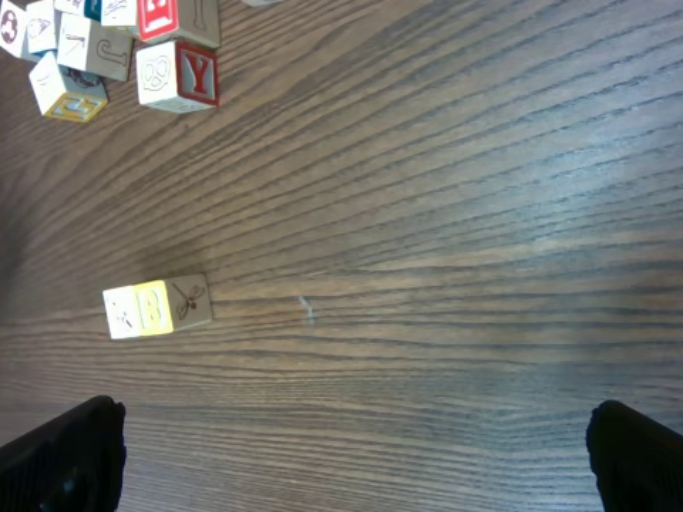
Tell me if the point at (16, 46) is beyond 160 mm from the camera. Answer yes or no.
yes

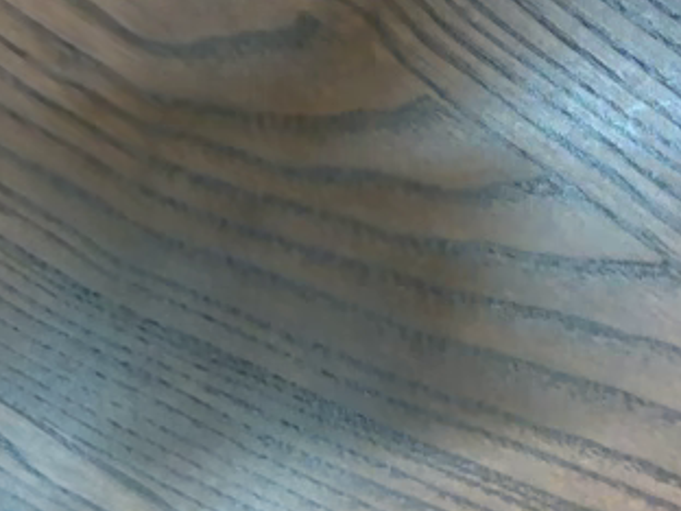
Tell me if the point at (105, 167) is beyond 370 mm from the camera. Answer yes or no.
no

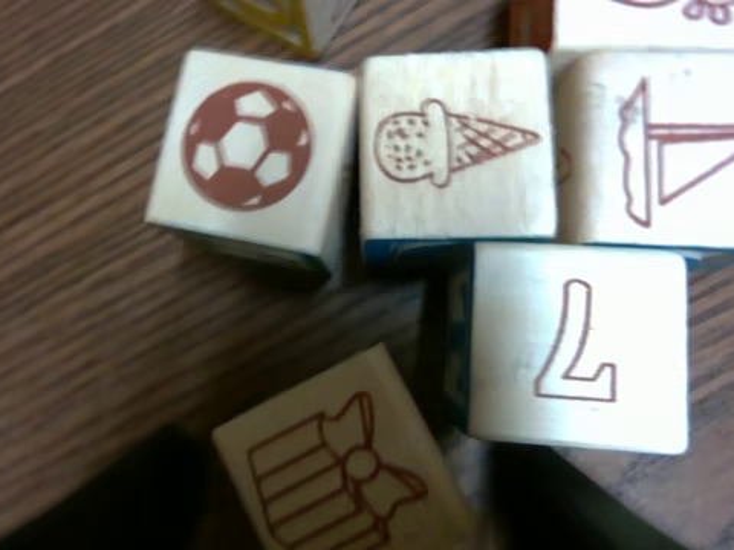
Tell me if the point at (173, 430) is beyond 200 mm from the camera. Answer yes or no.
no

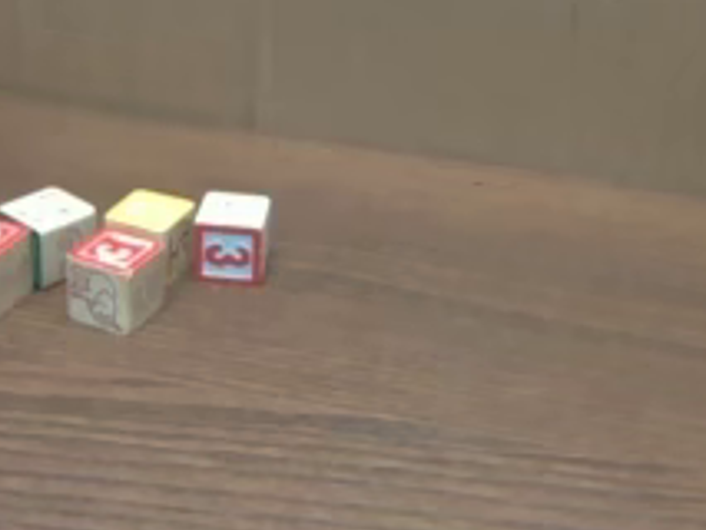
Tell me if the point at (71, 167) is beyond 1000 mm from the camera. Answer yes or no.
no

